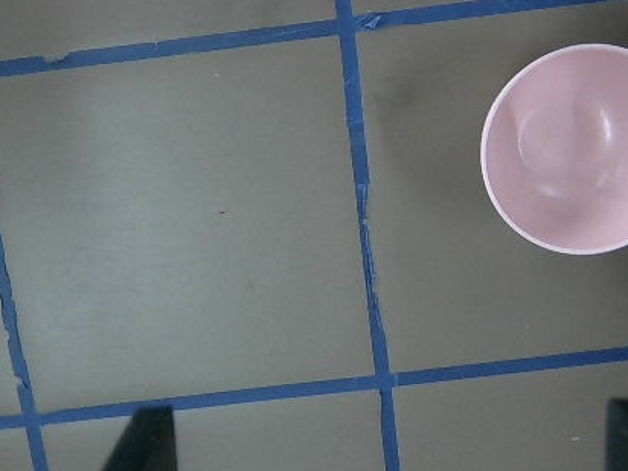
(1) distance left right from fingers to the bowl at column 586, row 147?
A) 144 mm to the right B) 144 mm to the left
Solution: A
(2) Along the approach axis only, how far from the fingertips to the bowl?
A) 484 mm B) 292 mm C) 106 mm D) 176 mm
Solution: B
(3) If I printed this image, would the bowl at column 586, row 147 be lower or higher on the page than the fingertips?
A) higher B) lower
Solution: A
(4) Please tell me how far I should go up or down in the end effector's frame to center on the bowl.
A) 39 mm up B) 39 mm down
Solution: A
